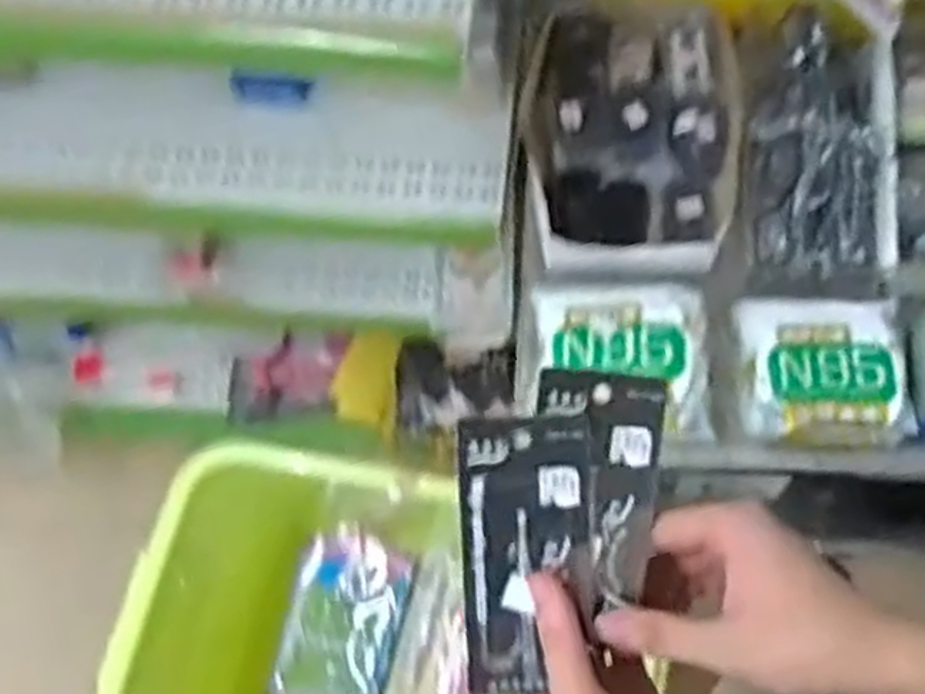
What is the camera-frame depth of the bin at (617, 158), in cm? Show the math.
Edge pixels: (635, 9), (635, 274)
Actual size across the line of sight ≈ 25.8 cm
Size in the image = 274 - 9 = 265 px
Focal length ≈ 1010 px
Depth = focal length × actual size / size in the image = 1010 × 25.8 / 265 = 98.3 cm
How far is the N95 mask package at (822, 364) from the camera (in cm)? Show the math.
Edge pixels: (737, 372), (907, 372)
Actual size across the line of sight ≈ 14.7 cm
Size in the image = 907 - 737 = 170 px
Depth = focal length × actual size / size in the image = 1010 × 14.7 / 170 = 87.3 cm
